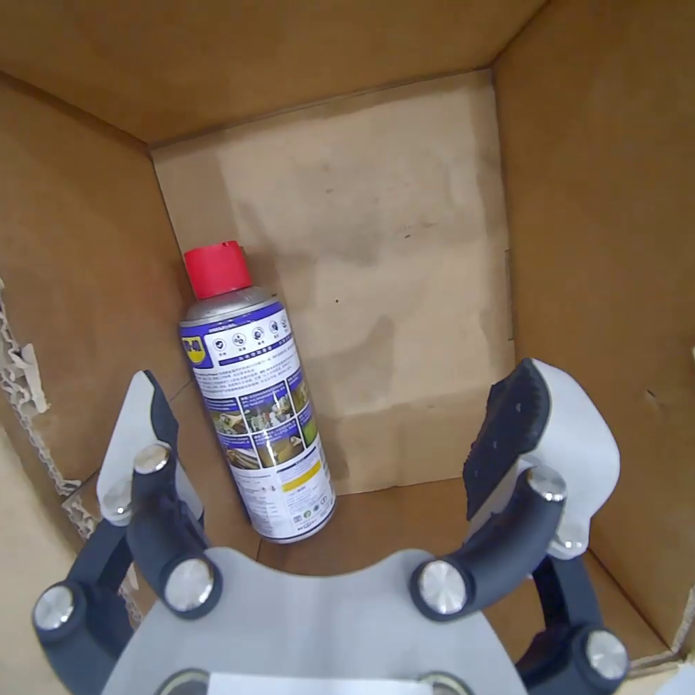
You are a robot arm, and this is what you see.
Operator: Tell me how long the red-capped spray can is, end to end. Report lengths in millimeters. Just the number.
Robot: 193
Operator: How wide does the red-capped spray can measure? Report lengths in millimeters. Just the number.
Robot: 62
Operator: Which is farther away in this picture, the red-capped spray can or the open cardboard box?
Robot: red-capped spray can
